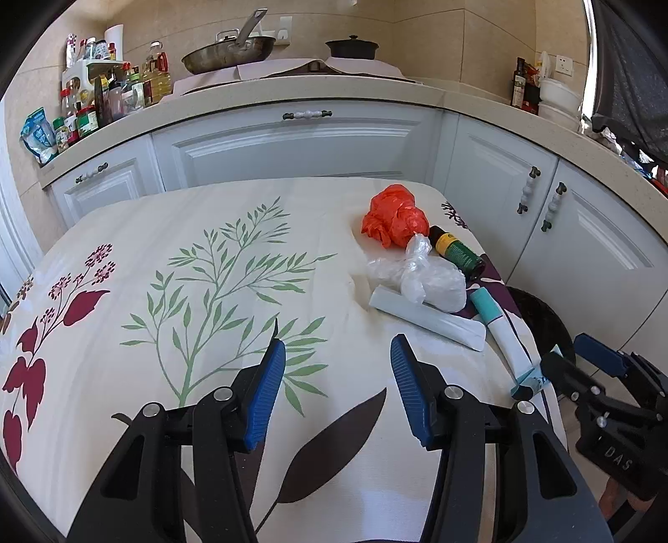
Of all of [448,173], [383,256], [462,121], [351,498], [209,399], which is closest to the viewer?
[209,399]

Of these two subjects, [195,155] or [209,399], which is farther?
[195,155]

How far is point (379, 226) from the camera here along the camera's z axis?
239 mm

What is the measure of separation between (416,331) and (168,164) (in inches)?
25.63

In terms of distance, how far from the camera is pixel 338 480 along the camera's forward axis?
104 mm

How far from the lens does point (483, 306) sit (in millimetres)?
179

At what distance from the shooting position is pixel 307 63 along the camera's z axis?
469 millimetres

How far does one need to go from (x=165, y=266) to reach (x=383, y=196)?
23.7cm

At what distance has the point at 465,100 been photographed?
48.5 centimetres

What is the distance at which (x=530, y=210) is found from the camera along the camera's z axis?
43.8cm

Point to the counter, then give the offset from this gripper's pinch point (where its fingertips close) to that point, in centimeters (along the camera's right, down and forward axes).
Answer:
(292, 92), offset (-10.2, -46.0, 32.9)

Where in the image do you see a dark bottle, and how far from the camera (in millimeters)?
(457, 250), 217 millimeters

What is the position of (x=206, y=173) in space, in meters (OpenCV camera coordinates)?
(-0.327, -0.267, 0.539)

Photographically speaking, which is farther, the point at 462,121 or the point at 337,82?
the point at 462,121

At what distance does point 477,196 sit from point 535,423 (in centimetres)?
68.6

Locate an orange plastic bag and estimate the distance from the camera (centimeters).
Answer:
[394, 219], 22.4 centimeters

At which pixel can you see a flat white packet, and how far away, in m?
(426, 320), 0.173 m

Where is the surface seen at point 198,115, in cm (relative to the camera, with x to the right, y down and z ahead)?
(-31.6, -37.4, 43.2)

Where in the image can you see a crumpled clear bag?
(426,280)

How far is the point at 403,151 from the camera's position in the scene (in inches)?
26.14

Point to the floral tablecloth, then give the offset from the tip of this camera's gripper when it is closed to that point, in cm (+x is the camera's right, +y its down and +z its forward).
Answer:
(208, 272), offset (-12.0, -4.2, 8.8)

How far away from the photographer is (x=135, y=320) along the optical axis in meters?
0.17

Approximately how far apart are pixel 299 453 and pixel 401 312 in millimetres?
117
